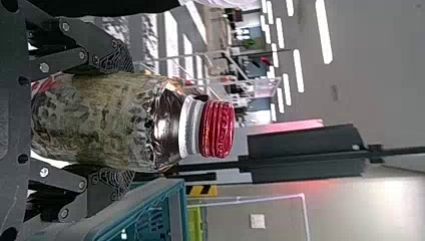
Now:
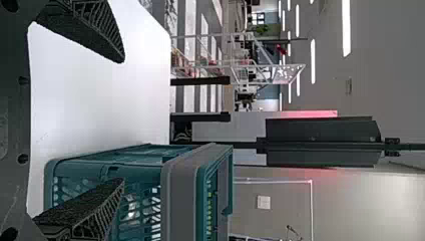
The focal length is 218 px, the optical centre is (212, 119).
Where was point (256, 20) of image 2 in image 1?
[241, 35]
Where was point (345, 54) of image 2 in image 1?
[326, 62]
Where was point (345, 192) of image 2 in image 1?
[339, 202]
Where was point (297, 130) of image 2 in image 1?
[278, 144]
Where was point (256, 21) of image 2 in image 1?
[241, 36]
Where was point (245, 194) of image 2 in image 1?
[237, 214]
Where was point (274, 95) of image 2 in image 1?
[265, 107]
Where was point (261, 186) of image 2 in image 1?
[252, 204]
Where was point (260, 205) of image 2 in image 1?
[254, 224]
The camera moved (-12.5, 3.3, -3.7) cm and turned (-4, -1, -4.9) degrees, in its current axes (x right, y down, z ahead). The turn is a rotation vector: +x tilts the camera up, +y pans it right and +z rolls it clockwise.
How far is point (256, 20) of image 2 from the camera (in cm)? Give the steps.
In image 1: (241, 35)
Lens distortion: small
With the camera's turn undone = (241, 35) rotated by (4, 1, 4.9) degrees = (254, 20)
Parallax in x = 254 - 256 = -2 px, too small to triangulate
Estimated depth ≈ 717.6 cm
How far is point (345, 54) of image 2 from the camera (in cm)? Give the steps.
In image 1: (326, 62)
Lens distortion: small
With the camera's turn undone = (326, 62) rotated by (4, 1, 4.9) degrees = (338, 55)
Parallax in x = 338 - 345 = -7 px, too small to triangulate
Estimated depth ≈ 417.5 cm
